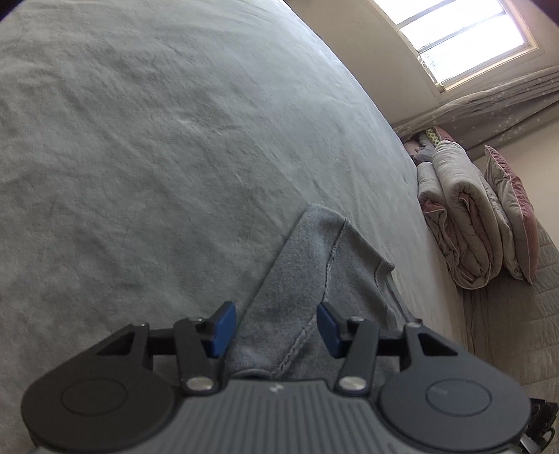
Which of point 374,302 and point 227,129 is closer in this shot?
point 227,129

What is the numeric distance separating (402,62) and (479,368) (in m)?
2.327

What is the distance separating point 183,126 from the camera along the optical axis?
0.182 metres

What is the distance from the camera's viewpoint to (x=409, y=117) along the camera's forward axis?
1.792 m

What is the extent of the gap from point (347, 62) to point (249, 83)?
199.9 centimetres

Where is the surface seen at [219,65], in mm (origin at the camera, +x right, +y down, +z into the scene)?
(-65, -210, 247)

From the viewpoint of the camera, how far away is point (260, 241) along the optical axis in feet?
0.658

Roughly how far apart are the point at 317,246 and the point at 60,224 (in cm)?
20.8

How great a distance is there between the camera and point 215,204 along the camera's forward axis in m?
0.181

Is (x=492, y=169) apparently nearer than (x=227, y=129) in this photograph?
No

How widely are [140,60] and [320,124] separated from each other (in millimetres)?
297

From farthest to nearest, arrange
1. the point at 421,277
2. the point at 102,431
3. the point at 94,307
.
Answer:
the point at 421,277 > the point at 94,307 > the point at 102,431

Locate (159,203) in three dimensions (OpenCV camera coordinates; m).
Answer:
(-0.071, -0.026, 0.148)

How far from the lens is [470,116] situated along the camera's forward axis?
1468mm

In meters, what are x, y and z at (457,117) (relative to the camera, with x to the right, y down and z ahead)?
(1.454, -1.023, 1.525)

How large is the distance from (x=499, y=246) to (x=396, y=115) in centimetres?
155.7

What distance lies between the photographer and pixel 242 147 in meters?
0.223

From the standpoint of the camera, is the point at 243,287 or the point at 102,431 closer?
the point at 102,431

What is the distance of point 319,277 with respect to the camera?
0.232m

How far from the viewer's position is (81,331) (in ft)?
0.302

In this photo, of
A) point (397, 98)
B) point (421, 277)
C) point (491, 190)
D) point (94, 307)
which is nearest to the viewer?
point (94, 307)

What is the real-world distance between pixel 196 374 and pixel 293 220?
19.1cm

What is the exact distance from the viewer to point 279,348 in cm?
16.6
